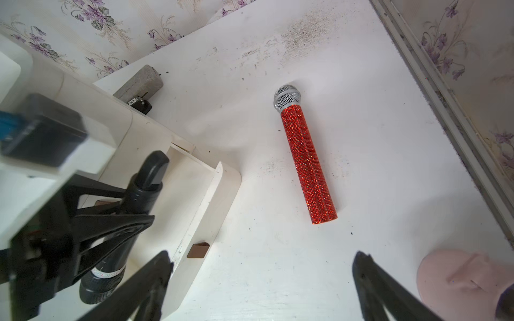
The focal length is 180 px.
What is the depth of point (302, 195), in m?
0.311
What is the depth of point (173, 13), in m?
0.513
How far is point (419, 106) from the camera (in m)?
0.295
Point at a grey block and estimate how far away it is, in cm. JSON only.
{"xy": [145, 83], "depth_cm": 46.2}
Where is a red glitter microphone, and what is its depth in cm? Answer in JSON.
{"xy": [286, 102], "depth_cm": 31.6}
